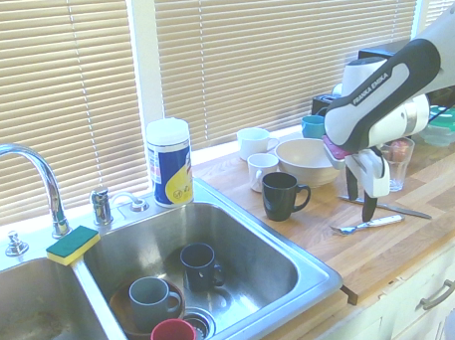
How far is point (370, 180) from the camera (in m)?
0.750
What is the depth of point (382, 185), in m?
0.747
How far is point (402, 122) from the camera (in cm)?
64.6
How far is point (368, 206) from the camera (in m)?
0.823
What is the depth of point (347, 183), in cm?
91.4
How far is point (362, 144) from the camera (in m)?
0.646
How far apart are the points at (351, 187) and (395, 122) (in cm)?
30.5
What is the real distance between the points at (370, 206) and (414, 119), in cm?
24.4
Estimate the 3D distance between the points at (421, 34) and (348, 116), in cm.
16.3
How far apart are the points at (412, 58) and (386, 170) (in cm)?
29.6
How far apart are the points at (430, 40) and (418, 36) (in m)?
0.021
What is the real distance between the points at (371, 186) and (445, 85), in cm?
29.1
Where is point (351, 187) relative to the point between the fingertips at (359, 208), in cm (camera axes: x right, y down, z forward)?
-0.9, -4.6, 2.2
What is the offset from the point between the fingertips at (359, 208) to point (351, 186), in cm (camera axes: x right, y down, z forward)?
-1.0, -4.8, 2.0
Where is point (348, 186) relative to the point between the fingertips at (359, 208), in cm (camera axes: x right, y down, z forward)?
-1.7, -4.8, 2.0
